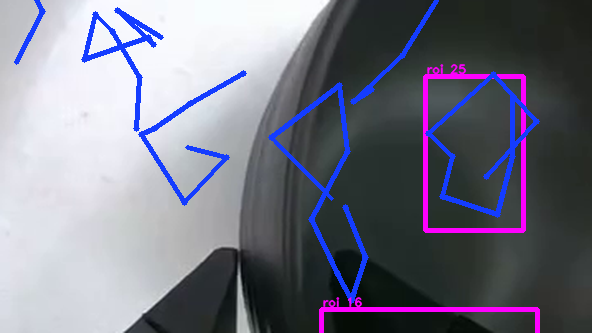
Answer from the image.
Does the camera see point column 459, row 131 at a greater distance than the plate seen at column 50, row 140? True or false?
True.
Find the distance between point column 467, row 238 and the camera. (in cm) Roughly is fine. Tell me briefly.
Close to 16 cm.
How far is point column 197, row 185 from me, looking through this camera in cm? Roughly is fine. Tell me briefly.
I'd estimate 14 cm.
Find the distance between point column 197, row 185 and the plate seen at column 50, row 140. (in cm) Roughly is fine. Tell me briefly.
Looks like 4 cm.
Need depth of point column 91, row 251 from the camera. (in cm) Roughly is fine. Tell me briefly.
13 cm from the camera.
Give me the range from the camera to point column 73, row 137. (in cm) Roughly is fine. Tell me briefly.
Roughly 13 cm from the viewpoint.
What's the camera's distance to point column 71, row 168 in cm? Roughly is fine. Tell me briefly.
13 cm.
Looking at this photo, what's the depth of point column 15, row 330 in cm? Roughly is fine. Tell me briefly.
About 11 cm.
